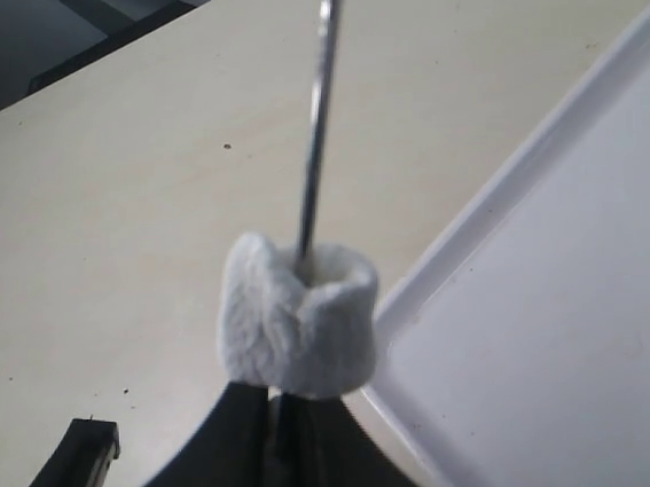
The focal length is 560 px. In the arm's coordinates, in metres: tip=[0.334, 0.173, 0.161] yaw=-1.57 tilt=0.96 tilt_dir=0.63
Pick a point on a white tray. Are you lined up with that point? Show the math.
White tray: at (511, 381)
Spot straight below the gripper: (532, 439)
Error right in the image ≈ -0.005 m
Error up in the image ≈ 0.026 m
Image right, in the arm's axes = (cos(yaw), sin(yaw)) = (cos(-1.57), sin(-1.57)) = (0.001, -1.000)
Image up, in the arm's axes = (-sin(yaw), cos(yaw)) = (1.000, 0.001)
Move = error right · image right + error up · image up = -0.005 · (0.001, -1.000) + 0.026 · (1.000, 0.001) = (0.026, 0.005) m
New position = tip + move = (0.334, 0.173) + (0.026, 0.005) = (0.360, 0.178) m
Distance to move = √(0.026² + 0.005²) = 0.026 m
Lined up (within 0.02 m)? 0.026 ≥ 0.02, so no
